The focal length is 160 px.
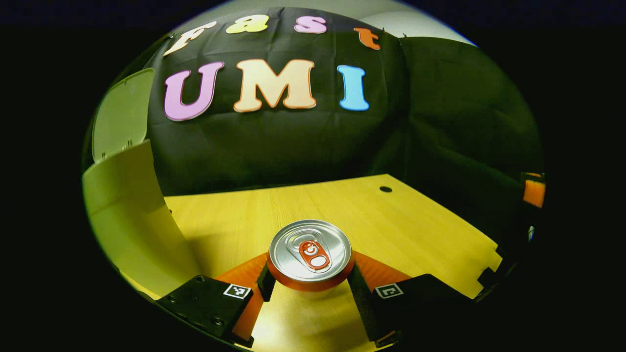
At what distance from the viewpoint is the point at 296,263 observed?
93 mm

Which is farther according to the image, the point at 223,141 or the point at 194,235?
the point at 223,141

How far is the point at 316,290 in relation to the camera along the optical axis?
0.276 ft

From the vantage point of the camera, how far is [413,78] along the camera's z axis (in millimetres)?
541

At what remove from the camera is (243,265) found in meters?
0.098

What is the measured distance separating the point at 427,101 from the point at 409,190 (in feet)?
1.825

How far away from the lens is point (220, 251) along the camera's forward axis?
0.797 feet

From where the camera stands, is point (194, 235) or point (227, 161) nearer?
point (194, 235)

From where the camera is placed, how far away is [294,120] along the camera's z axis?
0.569 m

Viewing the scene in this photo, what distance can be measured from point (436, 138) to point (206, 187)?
3.714 feet

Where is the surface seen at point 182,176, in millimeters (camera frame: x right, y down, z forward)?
(-586, -4, 513)

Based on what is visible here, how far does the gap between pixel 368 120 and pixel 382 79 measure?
0.917ft

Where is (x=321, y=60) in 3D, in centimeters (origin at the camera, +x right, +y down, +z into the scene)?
(3.6, -58.7, 49.7)

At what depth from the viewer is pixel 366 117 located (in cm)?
63.3

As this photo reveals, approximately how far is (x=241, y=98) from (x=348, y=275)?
0.663 metres

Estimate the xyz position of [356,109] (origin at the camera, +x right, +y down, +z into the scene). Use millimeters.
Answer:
(194, -347, 612)

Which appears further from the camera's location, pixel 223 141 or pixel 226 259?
pixel 223 141

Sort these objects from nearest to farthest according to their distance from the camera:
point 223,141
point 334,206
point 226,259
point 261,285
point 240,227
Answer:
1. point 261,285
2. point 226,259
3. point 240,227
4. point 334,206
5. point 223,141

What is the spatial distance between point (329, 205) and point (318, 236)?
317 mm

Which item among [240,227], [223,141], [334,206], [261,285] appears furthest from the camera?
[223,141]

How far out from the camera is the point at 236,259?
23.1 cm

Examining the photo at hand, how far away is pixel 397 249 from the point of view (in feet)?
0.841

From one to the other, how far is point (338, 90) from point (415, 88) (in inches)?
18.19
